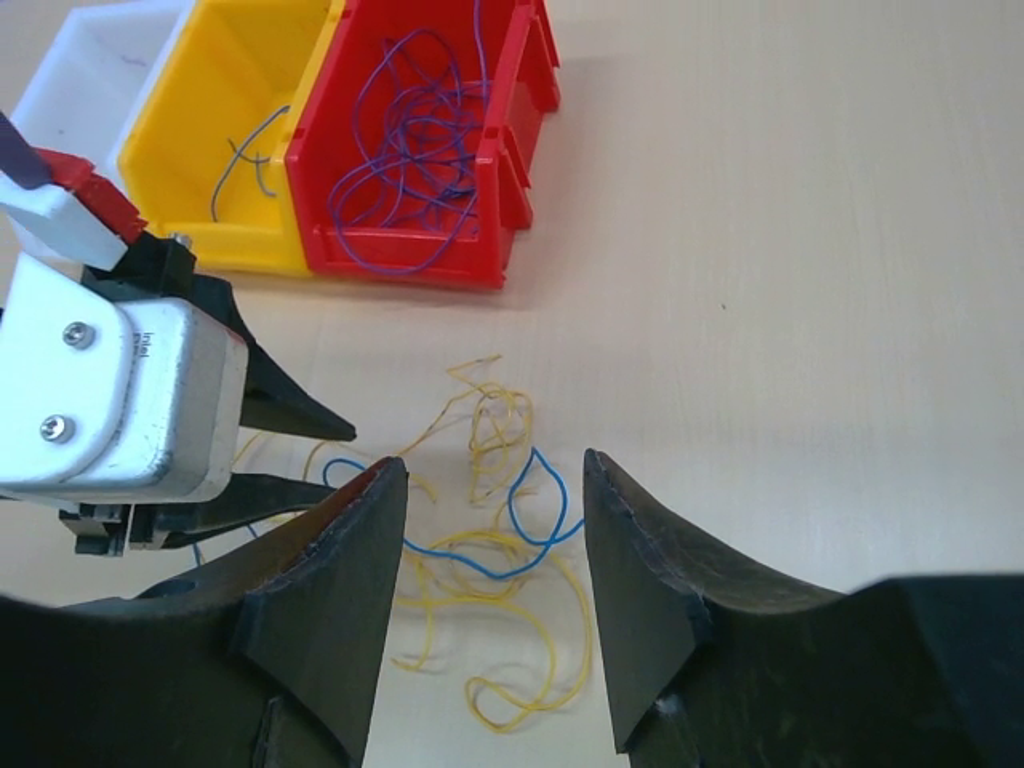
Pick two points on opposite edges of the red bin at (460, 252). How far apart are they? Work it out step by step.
Real span ≈ 13.6 cm
Edge pixels: (297, 125), (535, 147)
Span in pixels = √((535 - 297)² + (147 - 125)²) = 239 px
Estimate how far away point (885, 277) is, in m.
0.31
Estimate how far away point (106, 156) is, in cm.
48.1
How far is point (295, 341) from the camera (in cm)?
39.2
